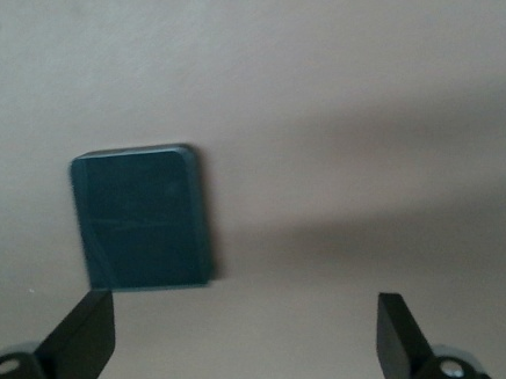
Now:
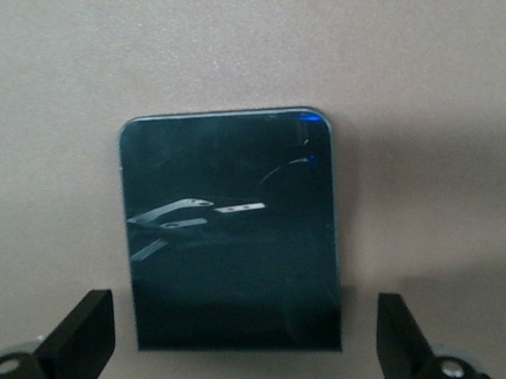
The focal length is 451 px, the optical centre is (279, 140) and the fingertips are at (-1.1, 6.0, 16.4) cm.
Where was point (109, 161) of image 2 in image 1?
[63, 184]
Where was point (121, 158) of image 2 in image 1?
[71, 183]
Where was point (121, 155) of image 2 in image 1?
[71, 182]
